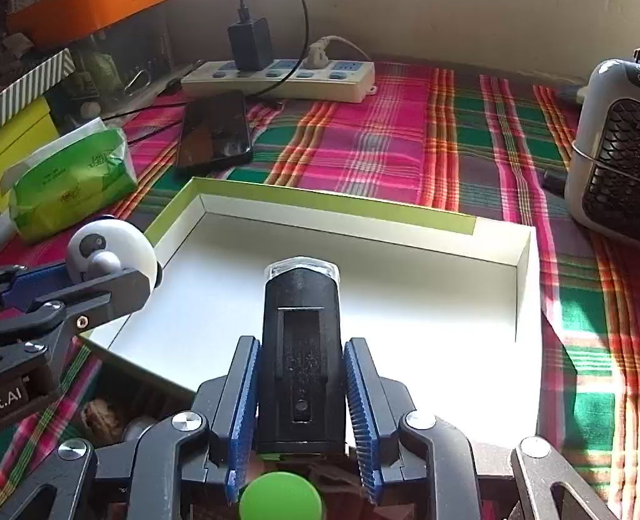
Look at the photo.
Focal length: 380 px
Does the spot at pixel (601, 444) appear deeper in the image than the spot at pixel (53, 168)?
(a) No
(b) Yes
(a)
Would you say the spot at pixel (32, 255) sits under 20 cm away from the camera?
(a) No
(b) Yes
(a)
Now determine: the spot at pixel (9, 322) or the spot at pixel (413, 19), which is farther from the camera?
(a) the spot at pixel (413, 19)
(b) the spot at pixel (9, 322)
(a)
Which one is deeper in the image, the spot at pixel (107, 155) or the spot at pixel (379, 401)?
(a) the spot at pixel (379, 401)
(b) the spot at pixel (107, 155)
(b)
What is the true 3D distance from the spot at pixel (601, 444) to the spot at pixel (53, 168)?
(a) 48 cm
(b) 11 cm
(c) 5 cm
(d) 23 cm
(a)
